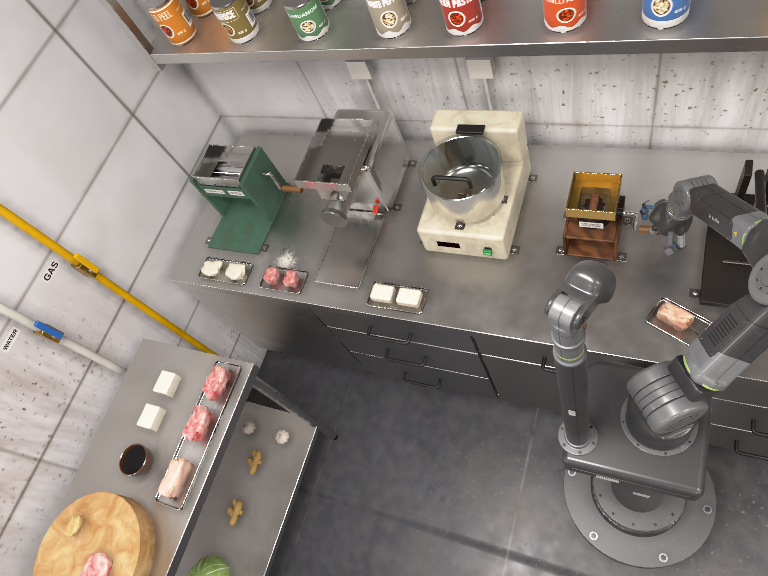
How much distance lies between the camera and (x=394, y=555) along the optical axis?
2198mm

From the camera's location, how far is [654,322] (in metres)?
1.508

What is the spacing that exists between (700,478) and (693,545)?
0.802 metres

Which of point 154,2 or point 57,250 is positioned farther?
point 57,250

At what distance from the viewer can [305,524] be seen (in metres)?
2.353

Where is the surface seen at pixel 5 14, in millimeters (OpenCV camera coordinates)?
(-970, -701, 1513)

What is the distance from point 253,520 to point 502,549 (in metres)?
0.913

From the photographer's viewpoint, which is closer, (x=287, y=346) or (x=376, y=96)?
(x=376, y=96)

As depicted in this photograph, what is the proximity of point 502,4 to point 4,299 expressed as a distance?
149.0 centimetres

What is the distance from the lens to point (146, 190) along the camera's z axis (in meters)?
2.008

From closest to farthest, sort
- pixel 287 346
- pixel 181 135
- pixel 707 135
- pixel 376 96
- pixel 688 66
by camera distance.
pixel 688 66
pixel 707 135
pixel 376 96
pixel 181 135
pixel 287 346

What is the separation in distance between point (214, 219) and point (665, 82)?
152.0 cm

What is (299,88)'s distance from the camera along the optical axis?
200.5cm

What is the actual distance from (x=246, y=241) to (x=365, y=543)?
1.221 meters

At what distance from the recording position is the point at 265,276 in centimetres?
191.7

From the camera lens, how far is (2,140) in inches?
61.01

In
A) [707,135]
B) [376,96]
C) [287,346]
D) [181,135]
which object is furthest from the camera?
[287,346]

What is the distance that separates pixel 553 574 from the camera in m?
2.016

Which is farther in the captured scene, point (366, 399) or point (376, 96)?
point (366, 399)

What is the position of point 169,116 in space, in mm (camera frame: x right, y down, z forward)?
(-747, -597, 2056)

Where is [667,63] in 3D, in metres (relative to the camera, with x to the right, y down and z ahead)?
(0.712, -0.564, 1.483)

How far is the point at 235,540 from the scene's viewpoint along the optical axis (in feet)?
7.150

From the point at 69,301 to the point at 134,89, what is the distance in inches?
27.84
